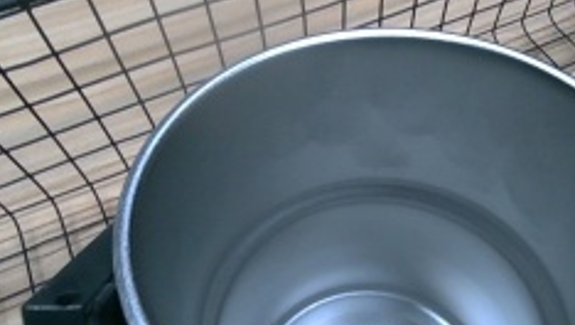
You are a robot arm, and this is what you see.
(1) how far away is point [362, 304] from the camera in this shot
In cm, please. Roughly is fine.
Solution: 12 centimeters
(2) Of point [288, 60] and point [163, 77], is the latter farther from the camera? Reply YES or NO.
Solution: YES
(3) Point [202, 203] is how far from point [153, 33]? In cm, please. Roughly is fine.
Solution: 15 centimeters
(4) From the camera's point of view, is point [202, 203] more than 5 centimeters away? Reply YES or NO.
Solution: YES
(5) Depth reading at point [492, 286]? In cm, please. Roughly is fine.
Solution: 10 centimeters
